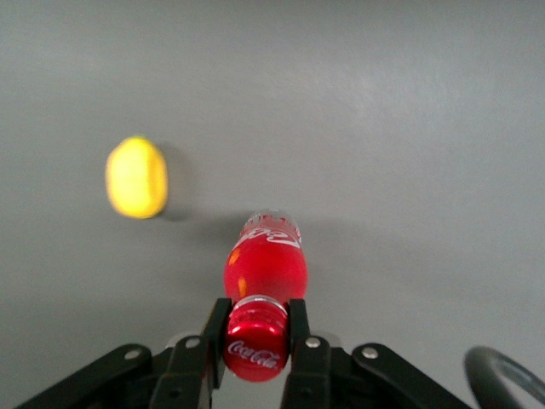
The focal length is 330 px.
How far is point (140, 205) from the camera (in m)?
0.333
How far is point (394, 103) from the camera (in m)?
0.346
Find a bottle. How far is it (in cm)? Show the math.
Position in the image: (266, 274)
Opposite edges: (226, 294), (303, 295)
Span in the image = √((303 − 226)² + (295 − 294)²) = 77 px
Actual span ≈ 3.9 cm
Depth = focal length × actual span ÷ span in the image = 330 × 3.9 ÷ 77 = 16.7 cm
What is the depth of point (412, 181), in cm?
35.9
